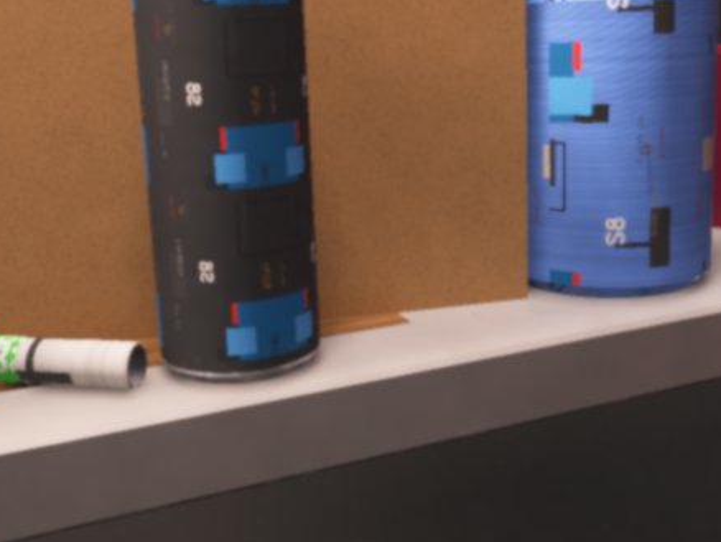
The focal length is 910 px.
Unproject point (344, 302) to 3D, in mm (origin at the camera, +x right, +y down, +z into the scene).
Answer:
(-6, 12, 347)

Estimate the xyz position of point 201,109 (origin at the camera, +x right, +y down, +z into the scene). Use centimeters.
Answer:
(-4.6, -4.7, 26.2)

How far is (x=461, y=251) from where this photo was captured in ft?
1.159

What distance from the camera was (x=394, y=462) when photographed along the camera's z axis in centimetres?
167.2

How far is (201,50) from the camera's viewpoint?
25.7cm

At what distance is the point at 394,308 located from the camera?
35.2cm

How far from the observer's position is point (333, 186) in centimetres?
33.5

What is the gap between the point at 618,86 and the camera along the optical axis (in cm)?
33.4

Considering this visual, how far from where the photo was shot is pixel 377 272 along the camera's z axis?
34.7 centimetres

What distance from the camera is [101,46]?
0.999 ft

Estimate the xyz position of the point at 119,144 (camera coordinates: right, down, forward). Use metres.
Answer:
(-0.084, -0.044, 0.314)

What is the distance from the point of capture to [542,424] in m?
1.803
